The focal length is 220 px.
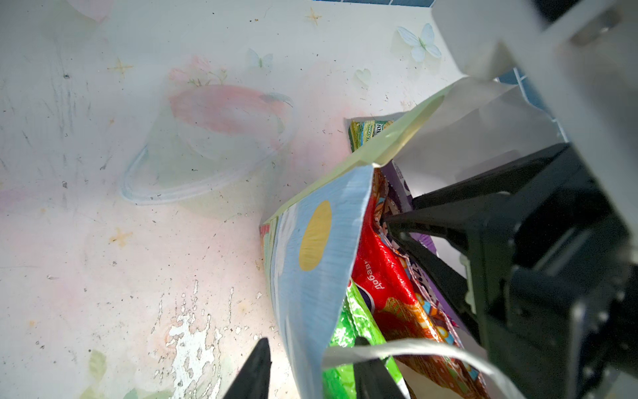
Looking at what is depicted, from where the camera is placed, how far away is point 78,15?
0.982 feet

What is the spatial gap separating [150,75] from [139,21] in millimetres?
80

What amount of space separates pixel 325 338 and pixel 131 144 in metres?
0.349

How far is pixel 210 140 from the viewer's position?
0.324 metres

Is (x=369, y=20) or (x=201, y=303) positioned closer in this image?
(x=201, y=303)

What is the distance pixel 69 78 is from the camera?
285 millimetres

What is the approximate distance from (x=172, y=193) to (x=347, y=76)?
13.76 inches

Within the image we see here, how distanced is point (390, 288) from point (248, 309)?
20.2cm

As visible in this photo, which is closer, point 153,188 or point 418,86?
point 153,188

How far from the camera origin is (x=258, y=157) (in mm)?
340

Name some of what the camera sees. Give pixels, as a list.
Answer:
- white cord handle [397, 349]
- red packet [376, 263]

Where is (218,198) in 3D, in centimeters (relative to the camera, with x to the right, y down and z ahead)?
(-13.1, -2.0, 31.4)

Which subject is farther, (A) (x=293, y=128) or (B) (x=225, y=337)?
(A) (x=293, y=128)

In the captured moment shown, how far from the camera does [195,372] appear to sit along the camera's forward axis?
27.7 cm

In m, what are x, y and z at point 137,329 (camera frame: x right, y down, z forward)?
(-0.209, 0.128, 0.267)

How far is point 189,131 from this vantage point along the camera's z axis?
0.318m

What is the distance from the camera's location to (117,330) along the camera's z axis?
0.261m

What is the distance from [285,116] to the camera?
0.364 meters
